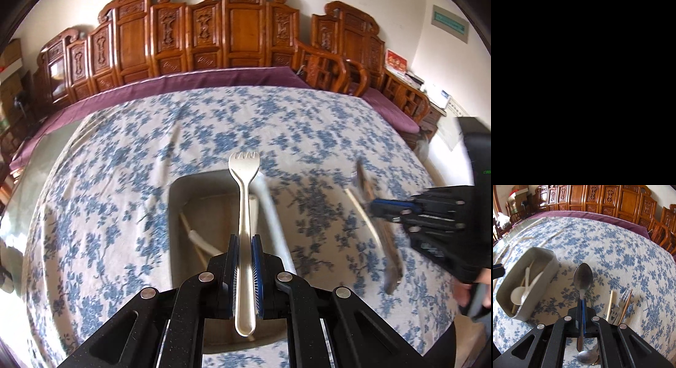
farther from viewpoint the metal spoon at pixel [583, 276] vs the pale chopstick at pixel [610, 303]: pale chopstick
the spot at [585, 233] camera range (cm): 37.4
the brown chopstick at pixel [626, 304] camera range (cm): 18.6
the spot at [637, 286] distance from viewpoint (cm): 22.4
